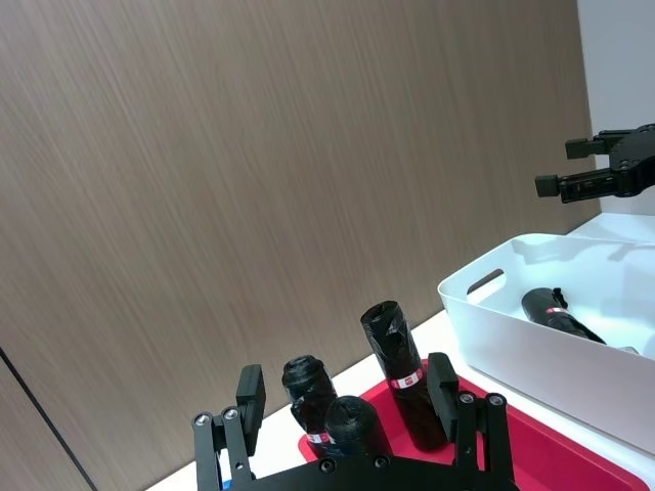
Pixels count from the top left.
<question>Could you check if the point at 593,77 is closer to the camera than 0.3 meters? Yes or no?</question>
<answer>No</answer>
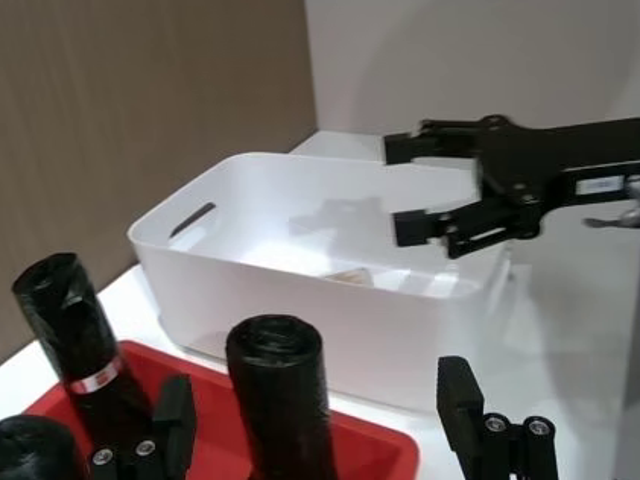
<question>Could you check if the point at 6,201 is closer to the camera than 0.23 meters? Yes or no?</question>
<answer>No</answer>
